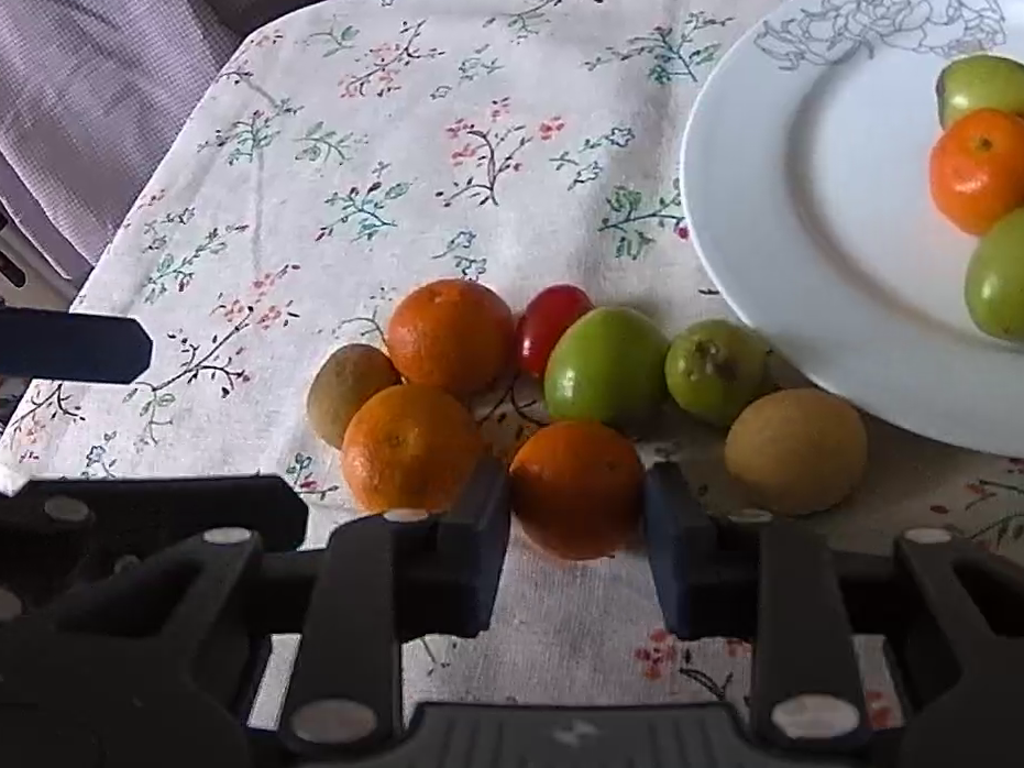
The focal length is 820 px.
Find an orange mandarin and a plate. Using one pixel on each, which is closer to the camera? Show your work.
Orange mandarin: at (577, 484), depth ≈ 13.8 cm
Plate: at (804, 163), depth ≈ 23.0 cm
Compare the depths: 13.8 < 23.0
Closer: orange mandarin
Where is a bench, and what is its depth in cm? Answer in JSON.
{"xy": [387, 121], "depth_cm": 33.5}
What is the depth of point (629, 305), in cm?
22.6
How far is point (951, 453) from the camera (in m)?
0.163
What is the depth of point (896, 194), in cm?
21.4
